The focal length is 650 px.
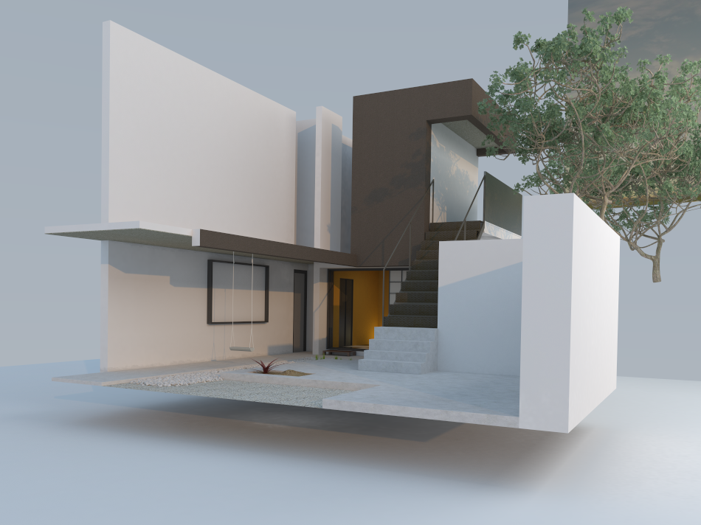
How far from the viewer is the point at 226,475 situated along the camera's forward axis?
6914 millimetres

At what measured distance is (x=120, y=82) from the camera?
37.1 feet

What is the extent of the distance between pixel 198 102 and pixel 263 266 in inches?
146

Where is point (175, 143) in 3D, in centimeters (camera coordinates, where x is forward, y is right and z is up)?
(1242, -324, 220)

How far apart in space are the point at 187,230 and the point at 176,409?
10.9ft

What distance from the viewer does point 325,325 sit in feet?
50.8

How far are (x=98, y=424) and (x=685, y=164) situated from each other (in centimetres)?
1464

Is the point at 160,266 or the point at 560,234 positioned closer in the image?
the point at 560,234

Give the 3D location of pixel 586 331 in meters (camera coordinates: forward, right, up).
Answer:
(7.20, 2.64, -0.77)

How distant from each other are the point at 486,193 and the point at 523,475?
777 cm

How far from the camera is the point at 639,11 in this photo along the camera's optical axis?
76.7 ft

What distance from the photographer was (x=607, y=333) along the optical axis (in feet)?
29.2

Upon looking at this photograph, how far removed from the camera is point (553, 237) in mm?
6470

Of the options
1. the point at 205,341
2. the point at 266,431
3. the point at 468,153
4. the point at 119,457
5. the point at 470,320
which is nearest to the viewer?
the point at 119,457

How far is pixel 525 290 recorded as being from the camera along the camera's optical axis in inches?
258

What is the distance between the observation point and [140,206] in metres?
11.6

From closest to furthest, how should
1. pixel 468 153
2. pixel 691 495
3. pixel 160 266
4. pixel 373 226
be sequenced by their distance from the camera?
pixel 691 495
pixel 160 266
pixel 373 226
pixel 468 153

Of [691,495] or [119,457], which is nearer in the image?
[691,495]

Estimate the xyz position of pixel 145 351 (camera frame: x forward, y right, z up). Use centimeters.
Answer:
(1155, -364, -158)

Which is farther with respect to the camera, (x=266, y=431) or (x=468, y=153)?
(x=468, y=153)

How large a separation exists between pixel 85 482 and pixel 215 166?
8.00m

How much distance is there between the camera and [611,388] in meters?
9.38

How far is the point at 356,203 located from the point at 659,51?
1454 cm
